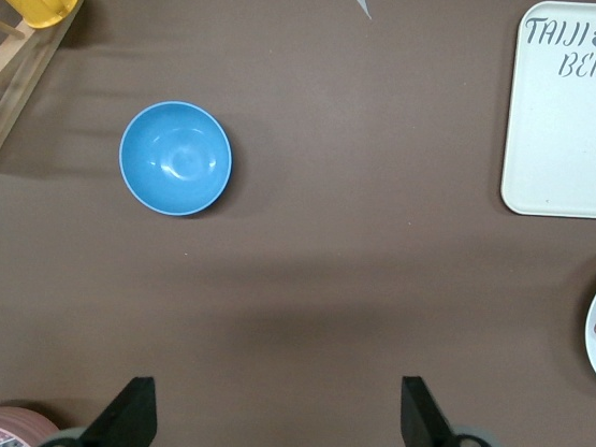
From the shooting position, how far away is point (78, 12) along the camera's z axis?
525 mm

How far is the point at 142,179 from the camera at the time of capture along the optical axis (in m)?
0.524

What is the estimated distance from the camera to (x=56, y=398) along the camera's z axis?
58.0 centimetres

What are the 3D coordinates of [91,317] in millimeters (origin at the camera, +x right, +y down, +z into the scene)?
(-281, 128, 567)

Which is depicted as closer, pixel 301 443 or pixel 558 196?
pixel 558 196

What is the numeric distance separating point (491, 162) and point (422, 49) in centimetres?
16.9

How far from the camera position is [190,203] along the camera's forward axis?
0.529m

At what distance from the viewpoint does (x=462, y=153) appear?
0.534 m

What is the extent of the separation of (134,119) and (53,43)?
0.147 metres

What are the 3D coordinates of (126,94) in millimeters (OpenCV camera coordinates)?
(-219, -165, 535)

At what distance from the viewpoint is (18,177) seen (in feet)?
1.801

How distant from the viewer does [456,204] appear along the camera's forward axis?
0.541 meters

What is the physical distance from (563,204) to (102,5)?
64.3 centimetres

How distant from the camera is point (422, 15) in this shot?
1.696 ft

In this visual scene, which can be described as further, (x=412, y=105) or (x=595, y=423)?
(x=595, y=423)

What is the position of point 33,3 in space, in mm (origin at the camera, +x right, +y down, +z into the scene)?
(-282, -235, 449)

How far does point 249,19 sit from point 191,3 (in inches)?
2.94

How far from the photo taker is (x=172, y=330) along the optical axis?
0.566 m

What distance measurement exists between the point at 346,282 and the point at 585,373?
35.8 centimetres

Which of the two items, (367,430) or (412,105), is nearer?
(412,105)

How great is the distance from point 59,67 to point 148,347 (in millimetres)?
383
